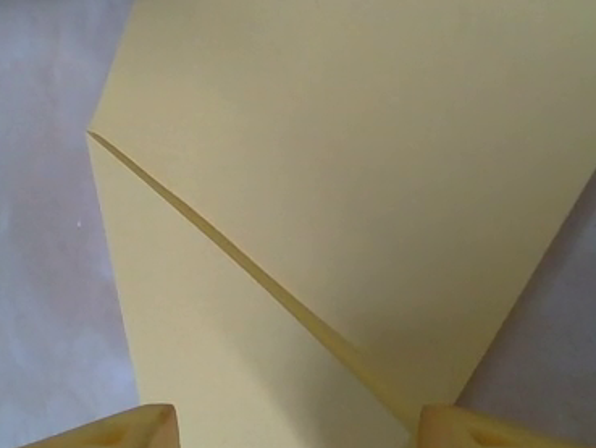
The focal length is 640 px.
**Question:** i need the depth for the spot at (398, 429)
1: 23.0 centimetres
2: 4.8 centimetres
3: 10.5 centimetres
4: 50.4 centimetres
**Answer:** 3

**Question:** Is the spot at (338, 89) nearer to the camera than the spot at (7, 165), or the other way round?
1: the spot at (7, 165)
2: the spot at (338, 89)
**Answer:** 2

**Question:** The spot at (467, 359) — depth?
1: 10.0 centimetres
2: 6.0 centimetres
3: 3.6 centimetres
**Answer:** 1

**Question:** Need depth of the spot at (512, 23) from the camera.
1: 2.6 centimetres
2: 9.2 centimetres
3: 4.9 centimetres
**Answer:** 2

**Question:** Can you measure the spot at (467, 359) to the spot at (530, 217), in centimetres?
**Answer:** 2.4 centimetres

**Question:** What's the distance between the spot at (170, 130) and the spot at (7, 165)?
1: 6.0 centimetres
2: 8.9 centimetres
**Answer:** 1

